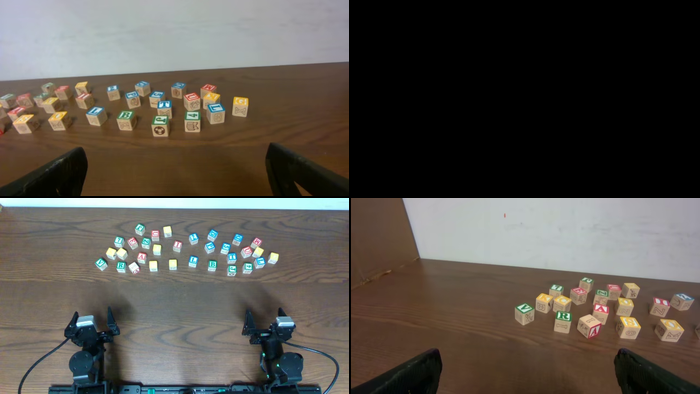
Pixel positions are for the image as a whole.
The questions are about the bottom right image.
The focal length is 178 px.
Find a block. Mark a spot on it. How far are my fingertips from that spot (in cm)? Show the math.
Where the fingertips would meet: pixel (524, 359), depth ≈ 9.5 cm
Block: pixel (590, 326), depth ≈ 32.1 cm
Forward = object depth - fingertip depth = 32.1 - 9.5 = 22.6 cm
Right of the fingertips ≈ 11.6 cm
Down from the fingertips ≈ 2.1 cm
Distance = √(forward² + right² + down²) = √(22.6² + 11.6² + 2.1²) = 25.5 cm
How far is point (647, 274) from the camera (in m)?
0.570
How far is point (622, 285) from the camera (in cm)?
52.1
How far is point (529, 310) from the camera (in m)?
0.360
